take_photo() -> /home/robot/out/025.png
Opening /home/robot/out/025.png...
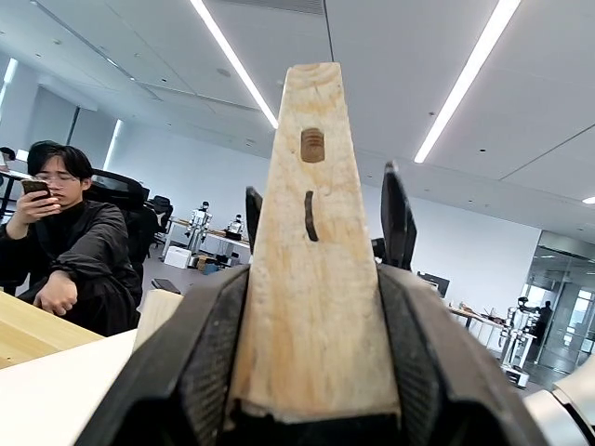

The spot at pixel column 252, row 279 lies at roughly 8.8 centimetres from the camera.
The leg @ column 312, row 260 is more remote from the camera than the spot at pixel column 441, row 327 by 2.9 centimetres.
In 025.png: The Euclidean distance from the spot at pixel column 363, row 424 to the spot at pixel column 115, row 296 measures 111.4 centimetres.
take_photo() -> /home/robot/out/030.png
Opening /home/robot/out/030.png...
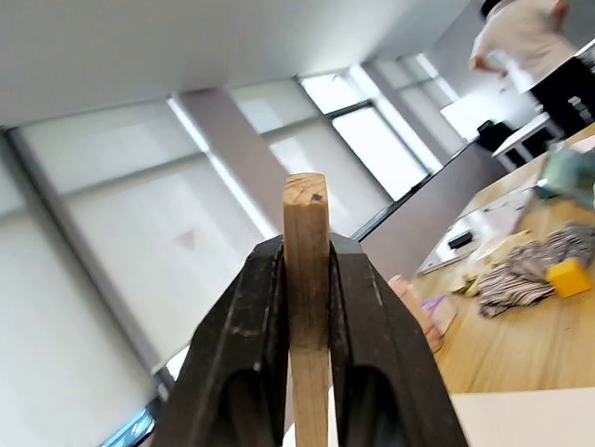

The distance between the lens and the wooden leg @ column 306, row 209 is 7.6 centimetres.
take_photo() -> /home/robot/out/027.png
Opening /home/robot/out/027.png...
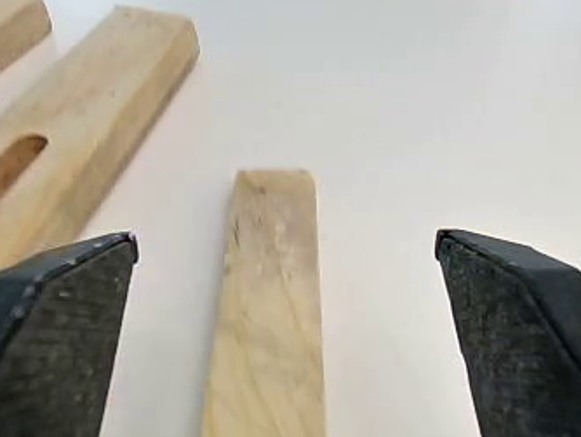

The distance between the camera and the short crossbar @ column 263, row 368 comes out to 12.1 centimetres.
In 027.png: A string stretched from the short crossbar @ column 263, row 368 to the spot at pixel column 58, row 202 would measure 7.7 centimetres.
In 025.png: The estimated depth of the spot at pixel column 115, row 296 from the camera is 95.8 centimetres.
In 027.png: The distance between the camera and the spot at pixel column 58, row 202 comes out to 14.9 centimetres.
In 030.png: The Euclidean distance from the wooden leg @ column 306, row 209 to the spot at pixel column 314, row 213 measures 0.2 centimetres.
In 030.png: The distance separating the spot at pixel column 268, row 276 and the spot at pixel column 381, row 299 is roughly 2.8 centimetres.
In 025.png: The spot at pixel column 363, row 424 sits 7.0 centimetres from the camera.
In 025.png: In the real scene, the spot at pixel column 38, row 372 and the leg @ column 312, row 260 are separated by 56.5 centimetres, point to point.
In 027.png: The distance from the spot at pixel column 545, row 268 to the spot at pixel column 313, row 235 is 8.6 centimetres.
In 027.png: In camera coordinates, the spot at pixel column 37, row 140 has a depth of 16.9 centimetres.
